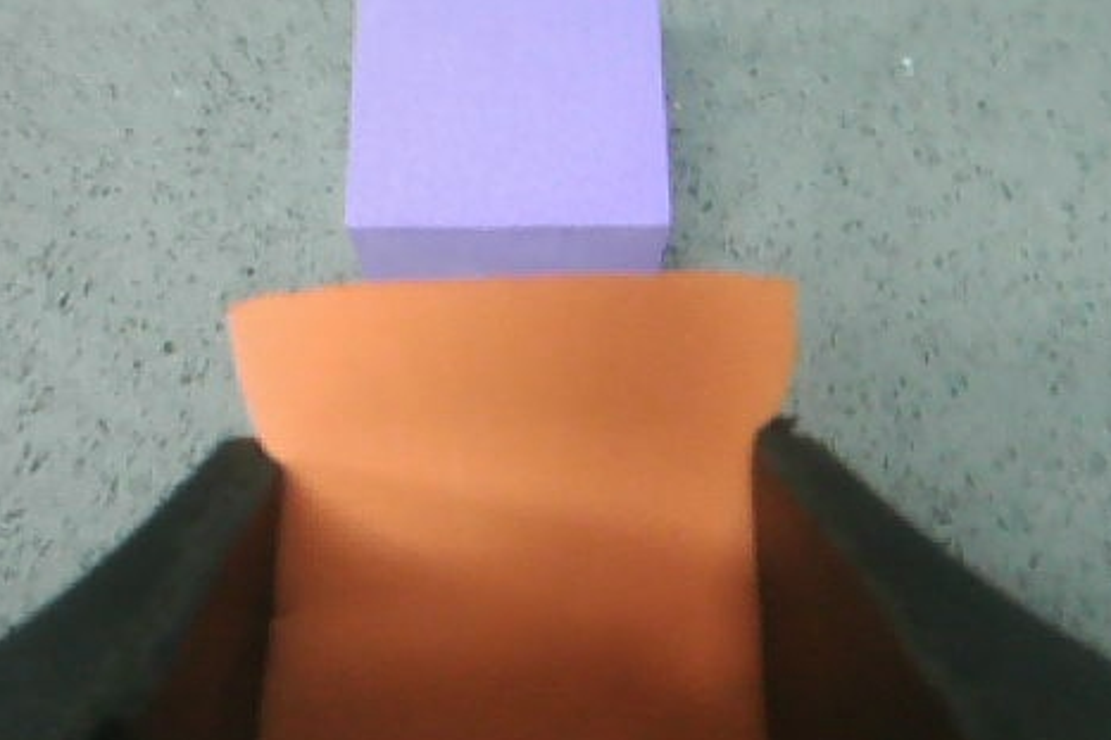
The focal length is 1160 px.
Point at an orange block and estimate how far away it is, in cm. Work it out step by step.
Pixel: (517, 667)
Opposite edges: (277, 572), (755, 572)
Apparent size = 755 - 277 = 478 px
Physical size ≈ 4.5 cm
Distance from the camera = focal length · physical size / apparent size = 1160 · 4.5 / 478 = 10.9 cm
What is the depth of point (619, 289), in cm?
11.3
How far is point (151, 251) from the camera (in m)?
0.277
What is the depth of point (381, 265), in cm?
23.0
